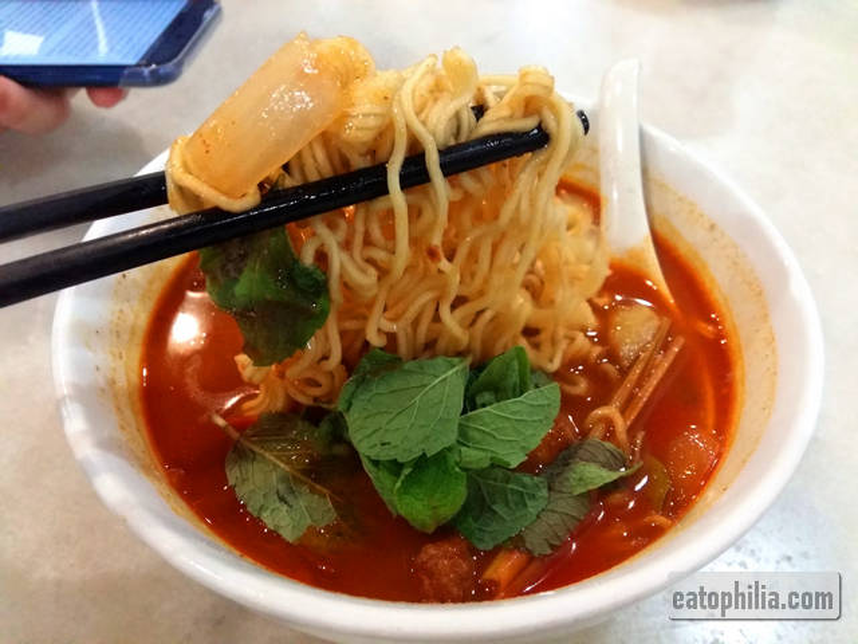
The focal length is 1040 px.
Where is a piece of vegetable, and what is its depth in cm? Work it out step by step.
Pixel: (275, 113)
Edge pixels: (197, 177), (357, 42)
Span in pixels = sqrt((357 - 197)**2 + (177 - 42)**2) = 209 px
Real span ~ 4.6 cm
Depth = focal length * real span / span in pixels = 1040 * 4.6 / 209 = 22.9 cm
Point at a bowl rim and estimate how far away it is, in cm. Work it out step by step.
Pixel: (459, 616)
Edge pixels: (132, 530), (807, 439)
Span in pixels = sqrt((807 - 132)**2 + (530 - 439)**2) = 681 px
Real span ~ 14.7 cm
Depth = focal length * real span / span in pixels = 1040 * 14.7 / 681 = 22.4 cm
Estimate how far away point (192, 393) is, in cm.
29.8
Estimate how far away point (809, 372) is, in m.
0.26
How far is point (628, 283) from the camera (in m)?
0.33
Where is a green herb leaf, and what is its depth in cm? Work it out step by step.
Pixel: (267, 293)
Edge pixels: (227, 242), (304, 344)
Span in pixels = sqrt((304 - 227)**2 + (344 - 242)**2) = 128 px
Real span ~ 3.0 cm
Depth = focal length * real span / span in pixels = 1040 * 3.0 / 128 = 24.4 cm
